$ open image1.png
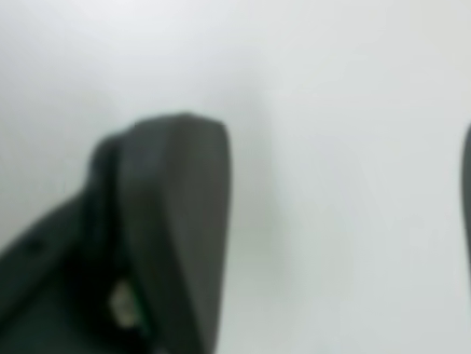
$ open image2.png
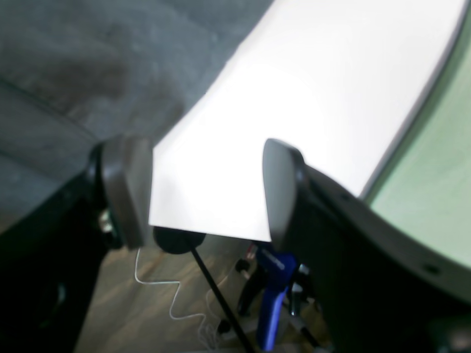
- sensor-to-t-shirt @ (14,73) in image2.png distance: 4 inches
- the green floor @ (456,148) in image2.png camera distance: 11 inches
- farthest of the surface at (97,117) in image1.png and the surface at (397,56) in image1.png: the surface at (97,117) in image1.png
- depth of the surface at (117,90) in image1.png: 10 inches
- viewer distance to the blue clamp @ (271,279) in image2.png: 12 inches
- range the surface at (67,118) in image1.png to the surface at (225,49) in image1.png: 3 inches
